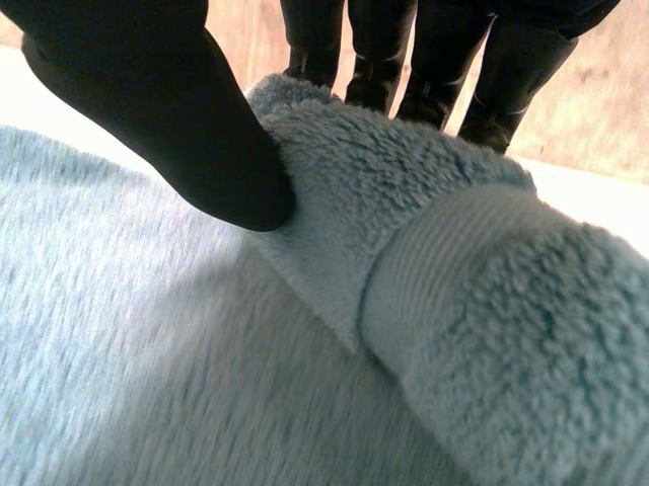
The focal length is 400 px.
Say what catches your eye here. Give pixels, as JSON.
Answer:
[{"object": "towel", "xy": [385, 193]}]

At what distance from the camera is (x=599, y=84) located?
0.45 meters

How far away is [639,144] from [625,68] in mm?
89

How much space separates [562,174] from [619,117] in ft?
0.28

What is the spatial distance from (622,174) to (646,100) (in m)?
0.08

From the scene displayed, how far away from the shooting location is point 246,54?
544 millimetres

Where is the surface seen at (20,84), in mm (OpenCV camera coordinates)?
(-331, -171, 436)

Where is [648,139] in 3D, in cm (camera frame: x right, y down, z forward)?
(37.6, -11.6, 45.4)

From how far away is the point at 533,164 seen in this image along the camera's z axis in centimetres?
48.6

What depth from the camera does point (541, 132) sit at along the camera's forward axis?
48.2cm

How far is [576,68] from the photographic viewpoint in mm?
447

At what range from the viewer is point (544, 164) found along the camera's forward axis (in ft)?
1.61

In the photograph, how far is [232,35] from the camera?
0.54 m

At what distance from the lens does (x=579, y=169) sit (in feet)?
1.59
